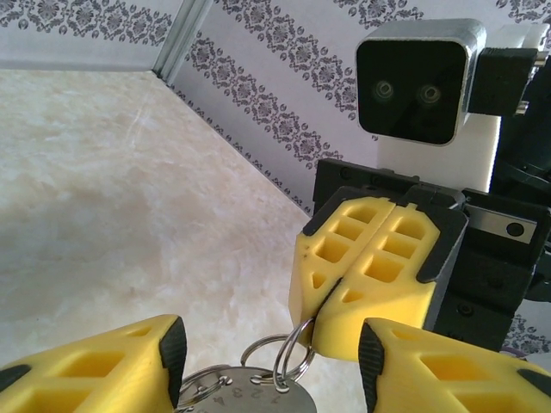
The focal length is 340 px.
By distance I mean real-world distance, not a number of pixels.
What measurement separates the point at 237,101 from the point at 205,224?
367 millimetres

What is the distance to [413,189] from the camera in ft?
0.470

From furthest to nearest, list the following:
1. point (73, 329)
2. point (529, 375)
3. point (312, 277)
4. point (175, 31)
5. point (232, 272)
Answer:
point (175, 31)
point (232, 272)
point (73, 329)
point (312, 277)
point (529, 375)

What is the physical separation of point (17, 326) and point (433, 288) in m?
0.294

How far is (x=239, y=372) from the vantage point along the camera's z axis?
0.106 metres

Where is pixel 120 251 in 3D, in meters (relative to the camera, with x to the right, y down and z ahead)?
(-0.157, 0.044, 0.354)

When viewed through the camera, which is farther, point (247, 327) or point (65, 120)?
point (65, 120)

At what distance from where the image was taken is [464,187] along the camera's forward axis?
15.6 centimetres

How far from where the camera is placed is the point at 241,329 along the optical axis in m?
0.375

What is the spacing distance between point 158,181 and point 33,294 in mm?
223

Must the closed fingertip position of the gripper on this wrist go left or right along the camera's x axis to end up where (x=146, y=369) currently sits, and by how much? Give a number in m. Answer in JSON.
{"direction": "left", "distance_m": 0.025}

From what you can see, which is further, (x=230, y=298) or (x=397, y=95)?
(x=230, y=298)

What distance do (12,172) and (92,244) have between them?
0.366 feet

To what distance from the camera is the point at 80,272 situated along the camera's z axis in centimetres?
31.4

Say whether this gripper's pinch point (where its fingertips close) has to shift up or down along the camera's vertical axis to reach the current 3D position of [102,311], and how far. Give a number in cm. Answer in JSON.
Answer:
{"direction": "down", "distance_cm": 5.7}

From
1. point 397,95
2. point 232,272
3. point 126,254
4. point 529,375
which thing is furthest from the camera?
point 232,272

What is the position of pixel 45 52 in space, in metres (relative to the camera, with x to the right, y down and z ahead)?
(-0.344, -0.241, 0.512)

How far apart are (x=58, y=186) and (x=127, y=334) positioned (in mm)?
350

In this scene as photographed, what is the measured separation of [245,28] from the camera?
2.196 feet

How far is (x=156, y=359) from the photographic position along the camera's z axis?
0.073 meters

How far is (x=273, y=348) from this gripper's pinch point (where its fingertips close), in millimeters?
314

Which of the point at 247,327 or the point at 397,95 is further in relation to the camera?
the point at 247,327

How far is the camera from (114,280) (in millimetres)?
327

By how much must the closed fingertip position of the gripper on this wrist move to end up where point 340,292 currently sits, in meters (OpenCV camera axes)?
(0.021, -0.008, 0.012)

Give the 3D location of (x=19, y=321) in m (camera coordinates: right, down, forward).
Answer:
(-0.193, 0.087, 0.258)

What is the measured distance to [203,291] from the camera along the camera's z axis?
38.2cm

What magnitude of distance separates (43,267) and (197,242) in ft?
0.567
